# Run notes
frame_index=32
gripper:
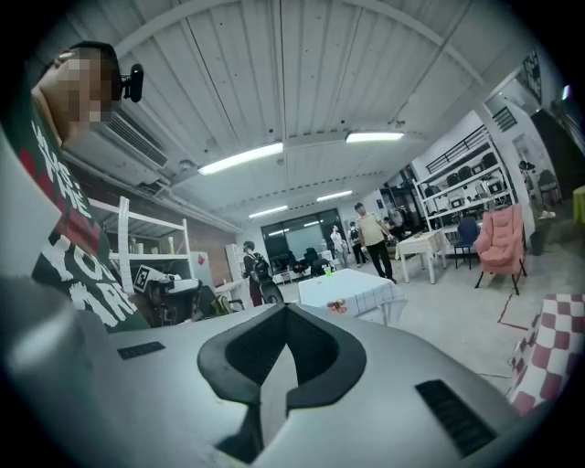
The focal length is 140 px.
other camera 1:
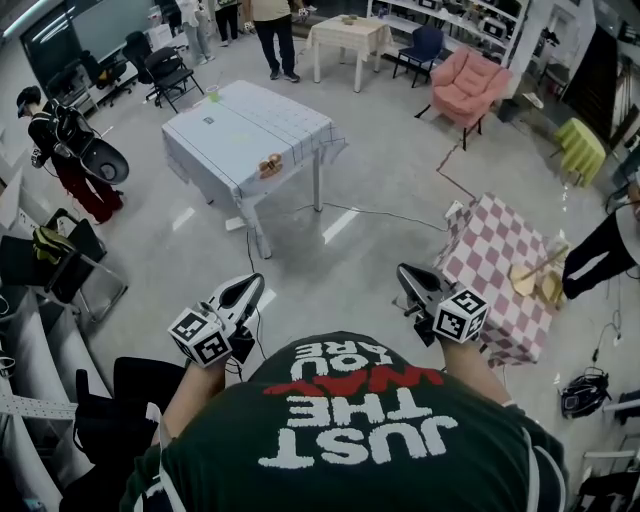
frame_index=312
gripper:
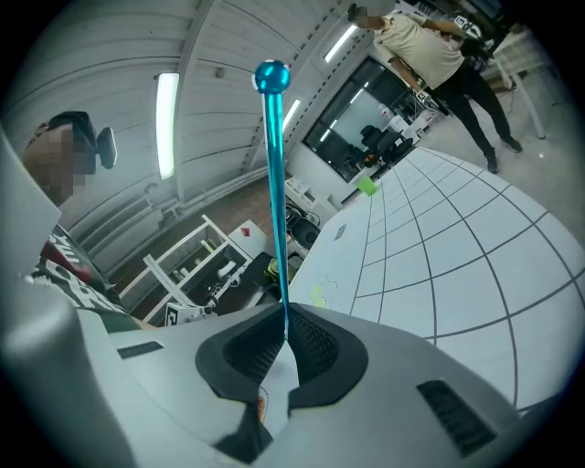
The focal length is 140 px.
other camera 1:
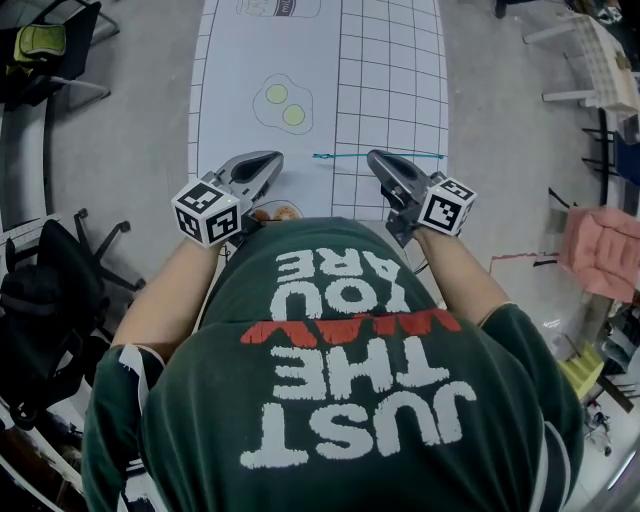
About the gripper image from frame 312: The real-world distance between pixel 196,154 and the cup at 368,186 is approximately 2.7 metres.
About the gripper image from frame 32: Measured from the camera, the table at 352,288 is 0.9 metres away.
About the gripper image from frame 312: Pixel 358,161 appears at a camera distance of 3.5 metres.
